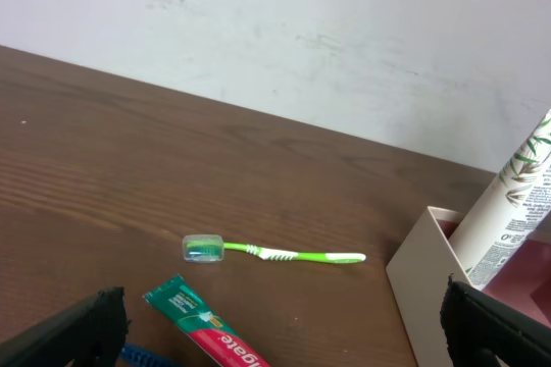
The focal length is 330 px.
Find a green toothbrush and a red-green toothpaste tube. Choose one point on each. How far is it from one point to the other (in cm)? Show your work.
Green toothbrush: at (204, 246), depth: about 30.7 cm
Red-green toothpaste tube: at (177, 301), depth: about 25.5 cm
Gap across the image: about 3.5 cm
Depth gap = 30.7 - 25.5 = 5.2 cm
Distance = sqrt(gap across the image^2 + depth gap^2) = sqrt(3.5^2 + 5.2^2) = 6.3 cm
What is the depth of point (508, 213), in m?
0.262
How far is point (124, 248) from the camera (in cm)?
29.6
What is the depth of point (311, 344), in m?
0.269
